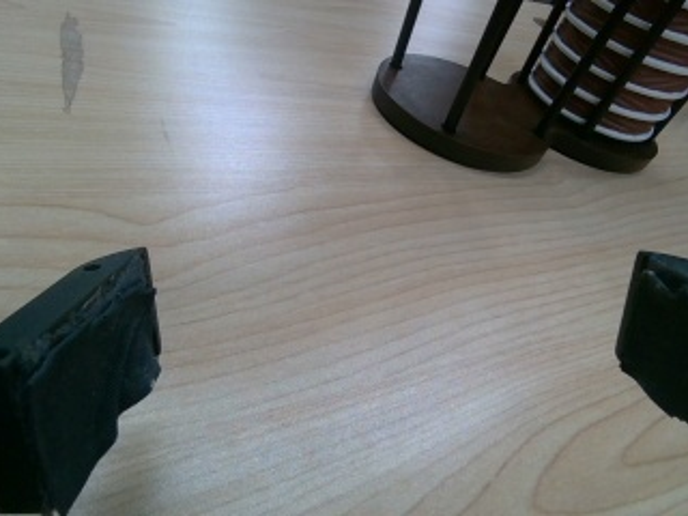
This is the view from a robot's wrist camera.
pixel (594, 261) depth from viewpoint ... 209 millimeters
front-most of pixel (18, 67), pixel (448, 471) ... Pixel (448, 471)
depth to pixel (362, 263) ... 165 millimeters
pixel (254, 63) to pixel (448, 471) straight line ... 221 millimeters
